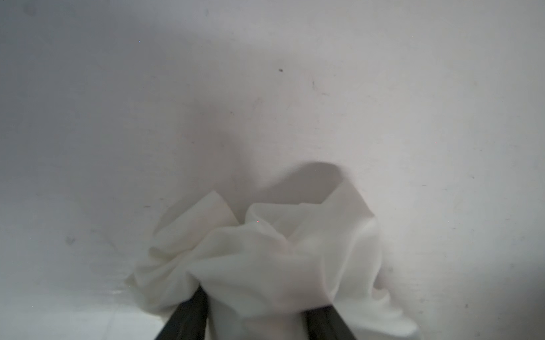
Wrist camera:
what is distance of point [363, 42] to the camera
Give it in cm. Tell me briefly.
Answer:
Its depth is about 10.5cm.
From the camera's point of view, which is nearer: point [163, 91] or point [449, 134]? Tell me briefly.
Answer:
Point [163, 91] is closer.
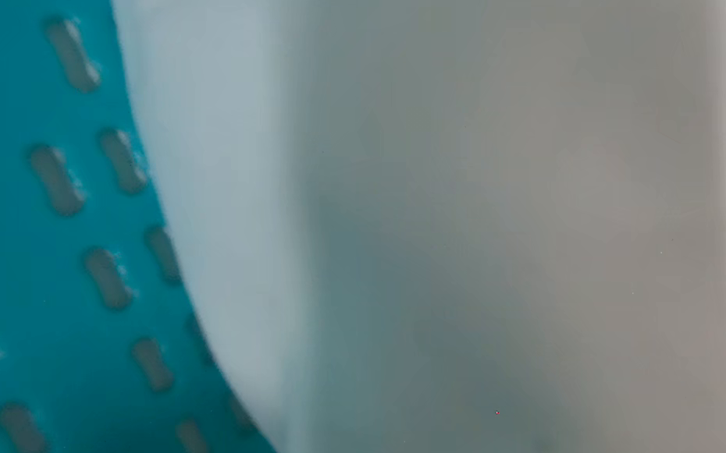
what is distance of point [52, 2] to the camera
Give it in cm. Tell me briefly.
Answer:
Its depth is about 9.1cm.
